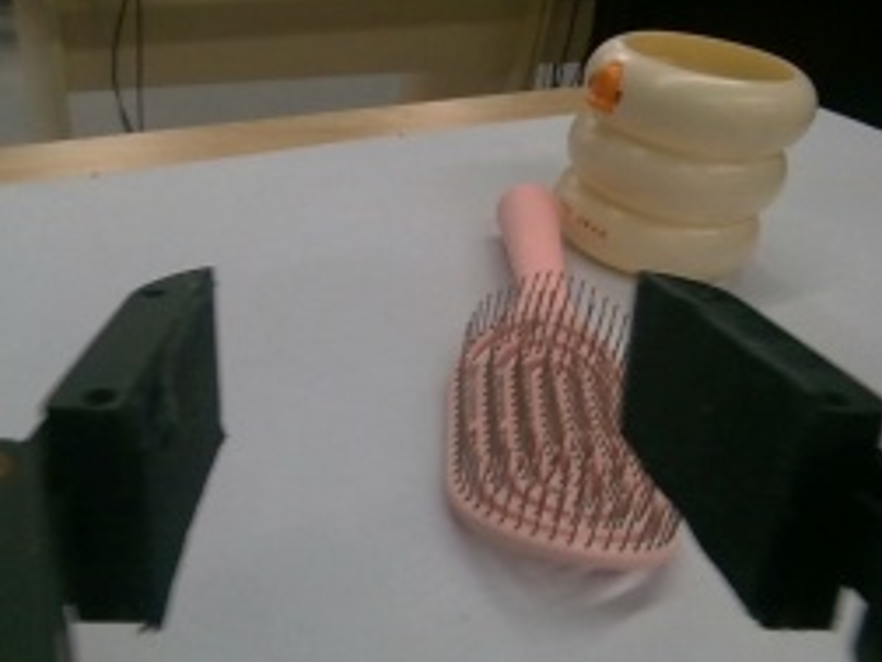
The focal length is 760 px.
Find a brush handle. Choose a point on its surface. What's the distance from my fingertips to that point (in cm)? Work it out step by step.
Where the fingertips would meet: at (414, 329), depth: about 11.2 cm
Brush handle: at (530, 201), depth: about 37.4 cm
Ahead = object depth - fingertip depth = 37.4 - 11.2 = 26.2 cm
Right of the fingertips: about 8.0 cm
Down from the fingertips: about -5.9 cm
Total distance = sqrt(ahead^2 + right^2 + down^2) = sqrt(26.2^2 + 8.0^2 + (-5.9)^2) = 28.0 cm
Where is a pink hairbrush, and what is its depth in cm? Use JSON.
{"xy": [551, 488], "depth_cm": 23.7}
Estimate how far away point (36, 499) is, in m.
0.06
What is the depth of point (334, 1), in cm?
162.6
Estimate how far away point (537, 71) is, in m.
1.94
